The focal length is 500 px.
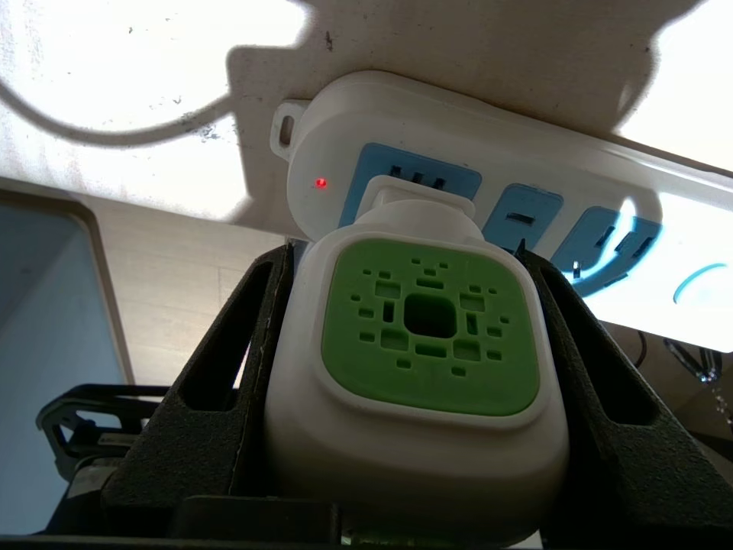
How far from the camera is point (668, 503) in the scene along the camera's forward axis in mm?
64

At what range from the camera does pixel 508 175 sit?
0.131m

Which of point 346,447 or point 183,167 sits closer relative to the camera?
point 346,447

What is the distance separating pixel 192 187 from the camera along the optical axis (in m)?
0.180

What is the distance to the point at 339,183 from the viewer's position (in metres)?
0.137

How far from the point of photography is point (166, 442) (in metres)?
0.072

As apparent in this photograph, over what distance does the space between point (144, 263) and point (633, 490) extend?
1.490 m

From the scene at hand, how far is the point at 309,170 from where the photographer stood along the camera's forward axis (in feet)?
0.441

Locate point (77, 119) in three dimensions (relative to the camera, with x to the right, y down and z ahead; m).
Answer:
(-0.095, -0.051, 0.160)

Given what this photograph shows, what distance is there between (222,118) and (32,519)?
1527mm

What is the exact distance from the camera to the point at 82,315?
4.519ft

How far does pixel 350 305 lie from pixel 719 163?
13.9 centimetres

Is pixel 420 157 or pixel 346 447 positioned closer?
pixel 346 447

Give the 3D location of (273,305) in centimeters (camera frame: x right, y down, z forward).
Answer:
(-1.8, 0.6, 9.8)

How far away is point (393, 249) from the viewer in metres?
0.091

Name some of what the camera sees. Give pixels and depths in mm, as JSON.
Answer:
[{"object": "lit red lamp", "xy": [320, 182], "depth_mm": 137}, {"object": "white power strip", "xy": [631, 202], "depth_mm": 135}]

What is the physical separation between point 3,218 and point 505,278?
4.968ft
